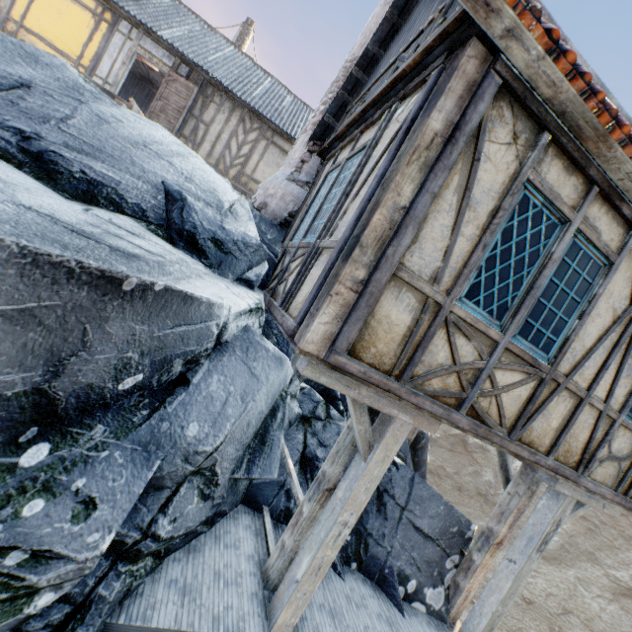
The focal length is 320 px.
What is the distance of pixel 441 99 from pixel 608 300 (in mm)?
3065

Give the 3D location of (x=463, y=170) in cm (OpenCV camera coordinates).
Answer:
(133, -131, 284)

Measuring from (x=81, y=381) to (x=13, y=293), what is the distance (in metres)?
0.93

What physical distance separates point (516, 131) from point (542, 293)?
1.64m

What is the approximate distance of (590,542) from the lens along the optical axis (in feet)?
63.7

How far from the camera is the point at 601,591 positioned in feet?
54.4

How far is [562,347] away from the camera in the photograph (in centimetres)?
362

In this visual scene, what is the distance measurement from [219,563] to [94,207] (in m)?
4.39

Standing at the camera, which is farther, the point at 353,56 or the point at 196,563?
the point at 353,56

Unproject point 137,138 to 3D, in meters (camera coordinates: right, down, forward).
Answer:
(-2.32, -2.30, 4.11)

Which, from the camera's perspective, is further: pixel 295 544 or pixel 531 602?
pixel 531 602

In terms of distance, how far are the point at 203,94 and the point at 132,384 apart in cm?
1362

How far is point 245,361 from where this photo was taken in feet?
12.8

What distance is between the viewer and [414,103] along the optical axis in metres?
3.19

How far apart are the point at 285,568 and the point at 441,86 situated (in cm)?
553

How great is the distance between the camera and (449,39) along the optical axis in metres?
2.78

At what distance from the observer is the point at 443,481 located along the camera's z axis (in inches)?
859

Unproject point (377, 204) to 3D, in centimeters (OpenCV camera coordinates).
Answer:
(54, -97, 275)

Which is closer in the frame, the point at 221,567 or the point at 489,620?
the point at 221,567

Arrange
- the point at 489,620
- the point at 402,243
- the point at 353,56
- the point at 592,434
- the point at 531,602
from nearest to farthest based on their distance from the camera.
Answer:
the point at 402,243 → the point at 592,434 → the point at 489,620 → the point at 353,56 → the point at 531,602

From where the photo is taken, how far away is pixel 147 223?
3.57m

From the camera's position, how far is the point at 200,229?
395cm

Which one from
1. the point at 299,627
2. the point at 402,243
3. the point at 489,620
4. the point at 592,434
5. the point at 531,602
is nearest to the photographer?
the point at 402,243
